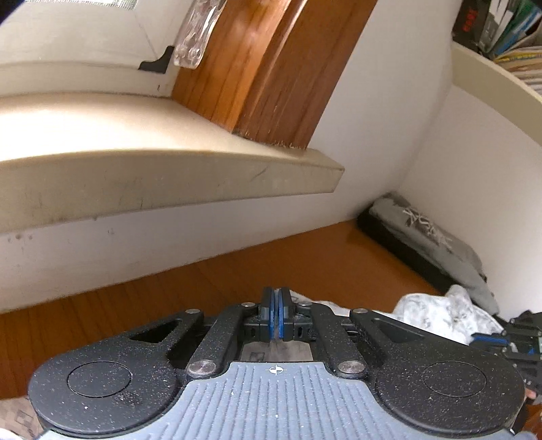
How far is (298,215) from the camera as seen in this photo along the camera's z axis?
0.943ft

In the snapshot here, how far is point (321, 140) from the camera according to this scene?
0.799 feet

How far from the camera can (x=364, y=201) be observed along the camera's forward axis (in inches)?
18.08

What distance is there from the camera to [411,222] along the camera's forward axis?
478 mm

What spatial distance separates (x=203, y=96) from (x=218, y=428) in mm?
186

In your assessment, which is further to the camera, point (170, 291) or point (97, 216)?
point (170, 291)

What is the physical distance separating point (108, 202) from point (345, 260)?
29.2 cm

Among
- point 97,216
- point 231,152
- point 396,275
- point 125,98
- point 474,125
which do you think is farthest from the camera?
point 474,125

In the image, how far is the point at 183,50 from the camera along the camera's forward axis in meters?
0.126

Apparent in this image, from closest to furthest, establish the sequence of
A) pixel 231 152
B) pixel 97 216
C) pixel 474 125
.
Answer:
pixel 97 216, pixel 231 152, pixel 474 125

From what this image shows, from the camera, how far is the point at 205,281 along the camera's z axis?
0.193m

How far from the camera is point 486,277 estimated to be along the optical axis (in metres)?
0.528

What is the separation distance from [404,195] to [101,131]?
746 mm

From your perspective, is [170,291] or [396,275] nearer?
[170,291]

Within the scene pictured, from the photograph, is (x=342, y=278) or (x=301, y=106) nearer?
(x=301, y=106)

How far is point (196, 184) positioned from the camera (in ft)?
0.357

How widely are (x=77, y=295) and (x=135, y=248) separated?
54 millimetres

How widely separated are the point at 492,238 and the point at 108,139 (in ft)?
2.647

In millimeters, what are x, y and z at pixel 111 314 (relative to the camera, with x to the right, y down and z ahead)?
(-105, 53, 131)

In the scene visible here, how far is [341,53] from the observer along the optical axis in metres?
0.150

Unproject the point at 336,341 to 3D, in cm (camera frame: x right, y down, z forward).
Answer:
(1.8, 3.4, 7.2)

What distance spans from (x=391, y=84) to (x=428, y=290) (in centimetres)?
32.9

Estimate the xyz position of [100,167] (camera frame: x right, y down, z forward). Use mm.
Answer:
(-60, -22, 70)
